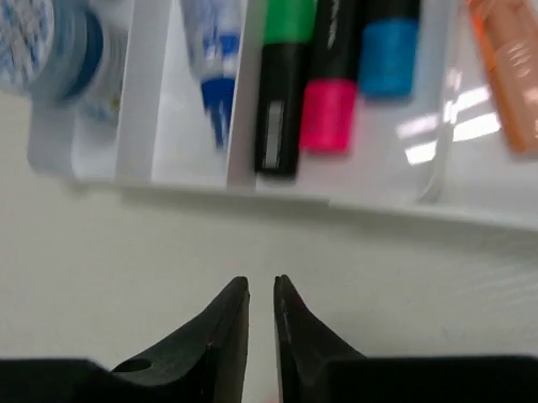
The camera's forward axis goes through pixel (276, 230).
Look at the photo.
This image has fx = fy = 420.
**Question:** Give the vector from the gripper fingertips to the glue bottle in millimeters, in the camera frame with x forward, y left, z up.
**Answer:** (88, 31, 129)

